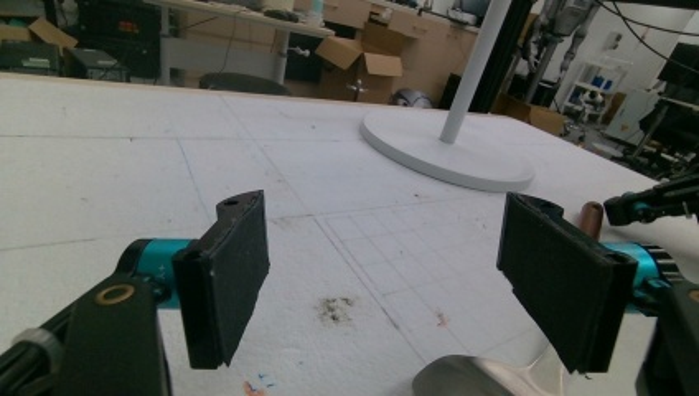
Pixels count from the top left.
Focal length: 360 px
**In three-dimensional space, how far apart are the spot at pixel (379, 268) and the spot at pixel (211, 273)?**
15.5 centimeters

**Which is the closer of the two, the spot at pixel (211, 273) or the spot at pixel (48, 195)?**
The spot at pixel (211, 273)

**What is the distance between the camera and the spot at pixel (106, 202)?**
20.7 centimeters

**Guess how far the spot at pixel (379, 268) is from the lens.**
21.2 centimeters

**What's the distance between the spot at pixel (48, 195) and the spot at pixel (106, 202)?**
3.0 centimeters

